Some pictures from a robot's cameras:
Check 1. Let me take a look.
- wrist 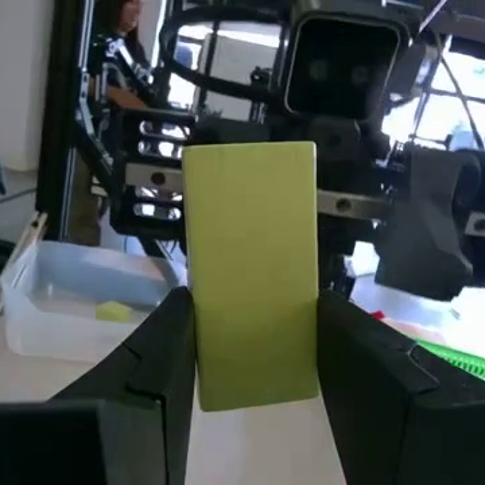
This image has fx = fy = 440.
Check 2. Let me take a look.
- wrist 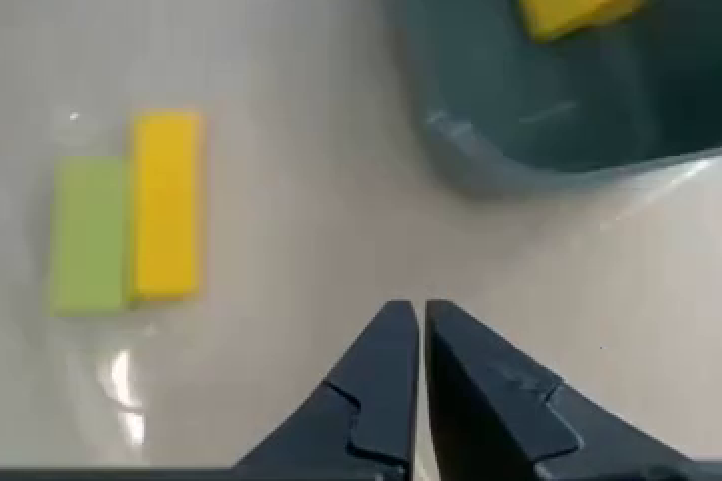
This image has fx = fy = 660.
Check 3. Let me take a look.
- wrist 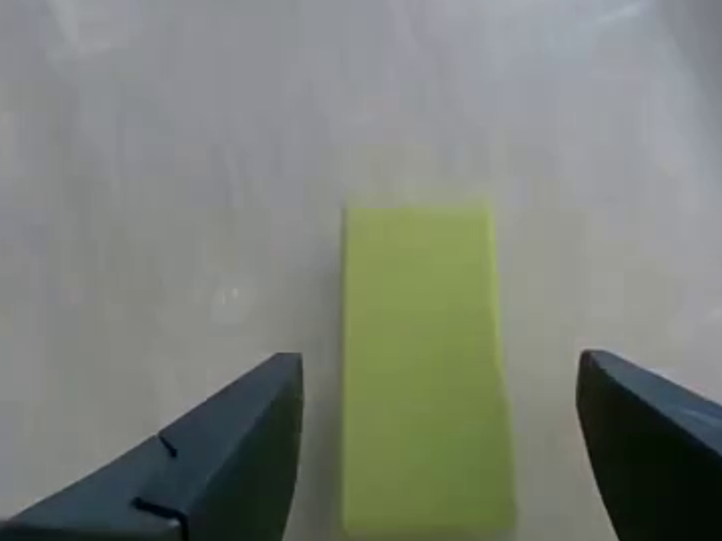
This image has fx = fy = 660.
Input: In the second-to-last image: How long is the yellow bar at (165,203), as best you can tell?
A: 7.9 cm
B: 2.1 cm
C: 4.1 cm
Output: A
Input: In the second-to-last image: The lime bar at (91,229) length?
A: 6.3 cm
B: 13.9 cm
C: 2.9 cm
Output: A
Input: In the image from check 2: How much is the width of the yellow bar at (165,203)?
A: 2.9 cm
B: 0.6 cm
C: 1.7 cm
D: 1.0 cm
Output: A
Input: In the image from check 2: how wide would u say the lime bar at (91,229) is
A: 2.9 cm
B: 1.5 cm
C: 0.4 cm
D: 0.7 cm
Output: A
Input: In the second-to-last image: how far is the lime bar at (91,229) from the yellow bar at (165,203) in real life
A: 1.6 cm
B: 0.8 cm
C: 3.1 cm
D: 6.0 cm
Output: C
